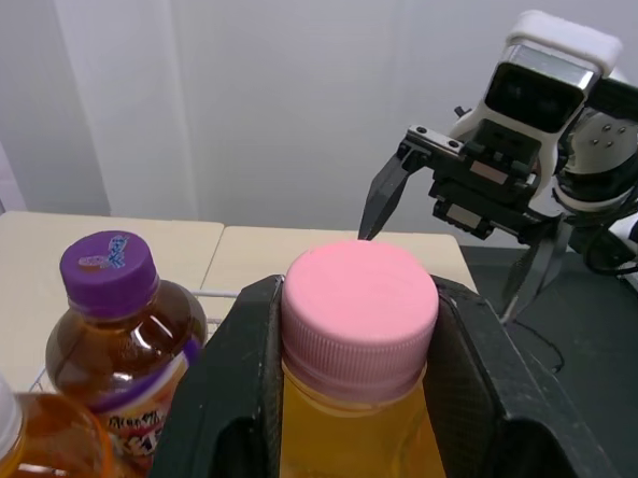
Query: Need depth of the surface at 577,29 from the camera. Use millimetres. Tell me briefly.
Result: Roughly 179 mm.
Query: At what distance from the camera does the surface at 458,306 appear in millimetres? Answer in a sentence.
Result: It's about 79 mm away.
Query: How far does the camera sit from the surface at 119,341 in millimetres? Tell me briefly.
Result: 158 mm.
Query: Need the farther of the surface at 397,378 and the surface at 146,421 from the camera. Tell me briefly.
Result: The surface at 146,421, by depth.
